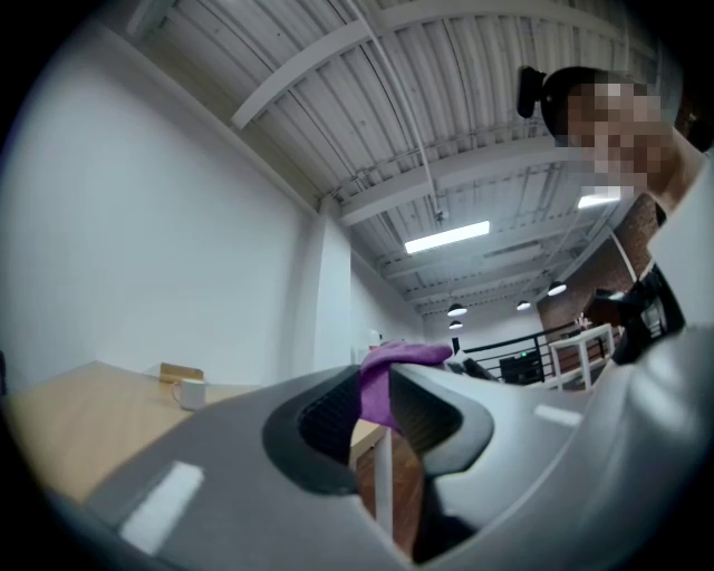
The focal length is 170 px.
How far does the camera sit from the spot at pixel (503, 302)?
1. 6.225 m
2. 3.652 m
2

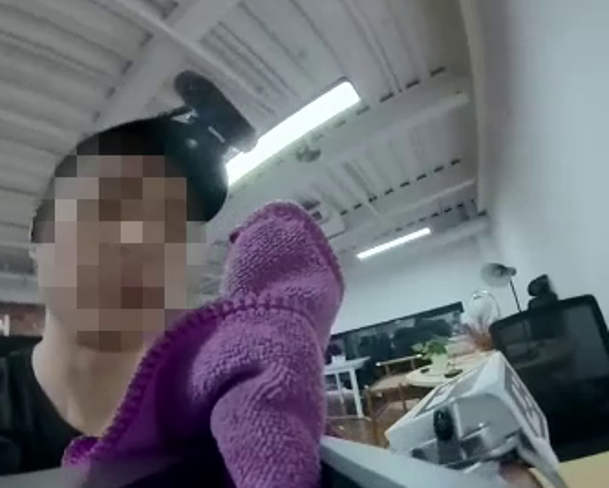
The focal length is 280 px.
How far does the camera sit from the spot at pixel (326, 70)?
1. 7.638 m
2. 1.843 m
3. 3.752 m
2

